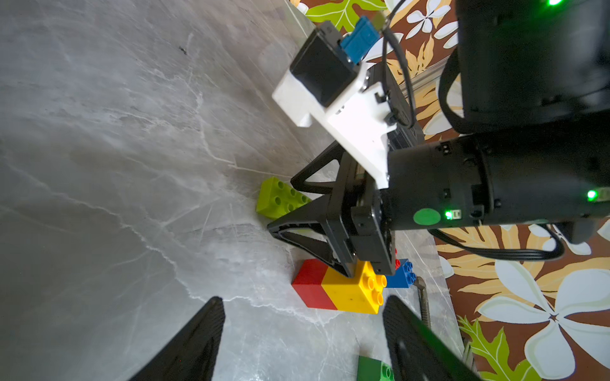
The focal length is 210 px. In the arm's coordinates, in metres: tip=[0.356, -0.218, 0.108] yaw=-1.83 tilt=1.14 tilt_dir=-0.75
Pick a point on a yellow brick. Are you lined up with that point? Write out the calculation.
Yellow brick: pixel (354, 294)
Spot straight below the gripper: (210, 306)
Error right in the picture ~ 0.085 m
Error up in the picture ~ 0.008 m
Picture right, in the arm's axes = (cos(yaw), sin(yaw)) = (cos(-1.83), sin(-1.83)) = (-0.256, -0.967)
Picture up, in the arm's axes = (-sin(yaw), cos(yaw)) = (0.967, -0.256)
Move = error right * picture right + error up * picture up = 0.085 * (-0.256, -0.967) + 0.008 * (0.967, -0.256) = (-0.014, -0.084) m
Target = tip + move = (0.356, -0.218) + (-0.014, -0.084) = (0.342, -0.302) m
Length of the move = sqrt((-0.014)**2 + (-0.084)**2) = 0.085 m
Lined up (within 0.02 m)? 0.085 >= 0.02, so no
